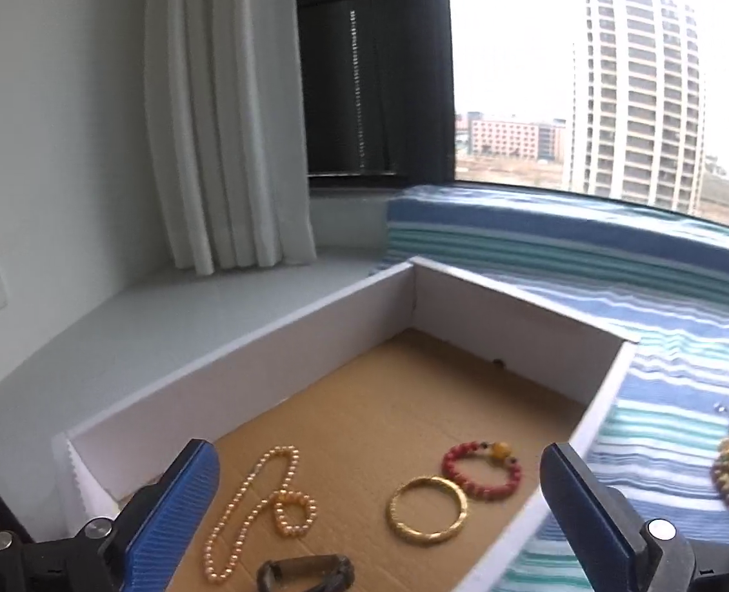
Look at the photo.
distance from camera to the shallow white box at (278, 351) in centimetres? Number only.
Answer:
40.8
Tell me how far into the scene the spot at pixel (359, 356) sits, measured from the camera. Answer in centimetres. Number only.
Answer:
50.4
Estimate the distance between the camera and the spot at pixel (617, 100). Answer in centimetres. Number only.
Answer:
65.6
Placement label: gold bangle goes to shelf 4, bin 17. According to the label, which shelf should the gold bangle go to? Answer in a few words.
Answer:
Shelf 4
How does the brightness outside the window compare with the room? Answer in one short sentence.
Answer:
The view outside is very bright and washed out, while the room is dimmer.
The spot at pixel (617, 100) is how far from the shallow white box at (278, 351) in centimetres? Number only.
Answer:
83.1
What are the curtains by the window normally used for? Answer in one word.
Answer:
Shading
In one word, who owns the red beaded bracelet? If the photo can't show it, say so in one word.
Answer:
Unknown
